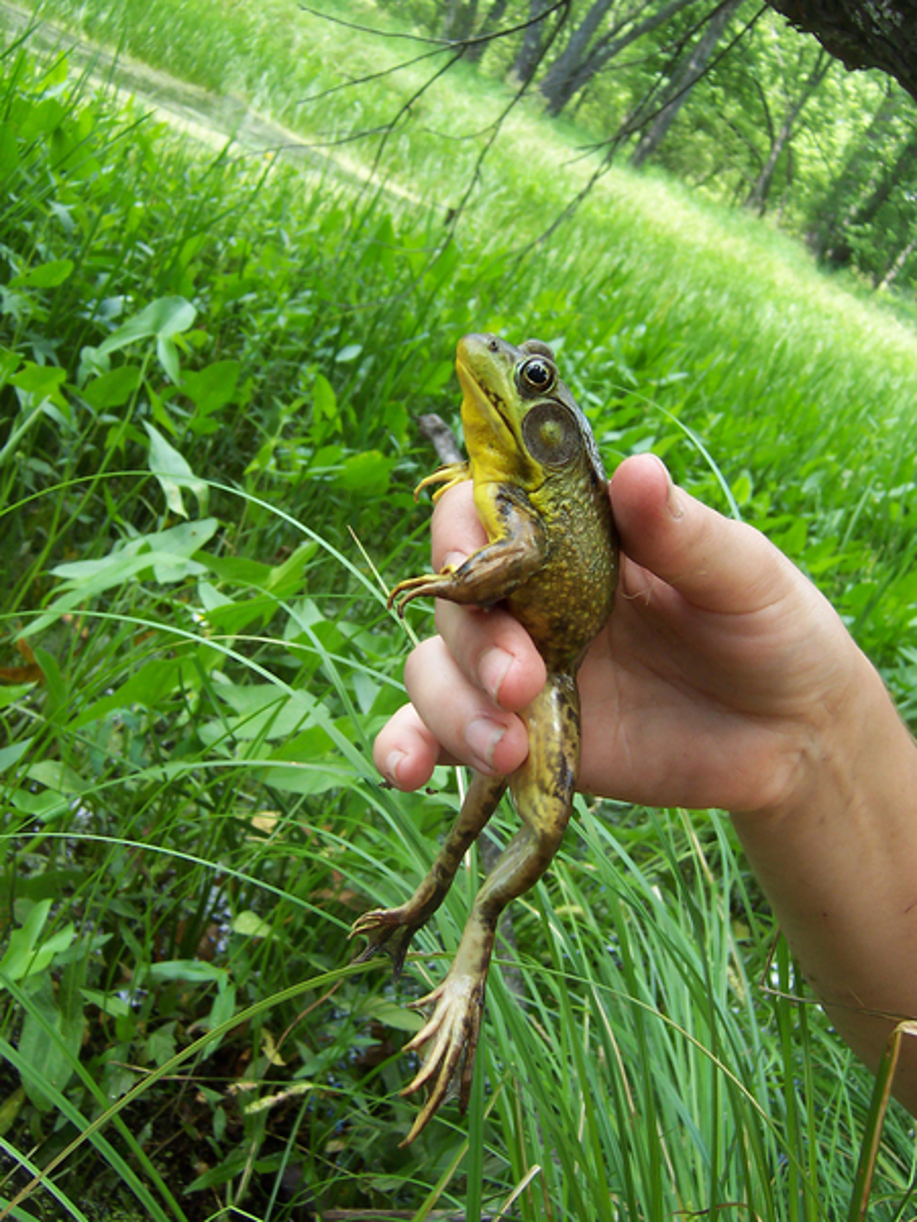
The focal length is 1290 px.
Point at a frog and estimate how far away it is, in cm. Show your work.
Location: (559, 622)
Edge pixels: (412, 1141), (547, 347)
Span in the image = sqrt((547 - 412)^2 + (1141 - 347)^2) = 805 px
Real span: about 18.0 cm
Distance = focal length * real span / span in the image = 1290 * 18.0 / 805 = 28.8 cm
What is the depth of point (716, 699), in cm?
36.3
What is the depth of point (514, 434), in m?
0.290
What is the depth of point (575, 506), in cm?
29.1
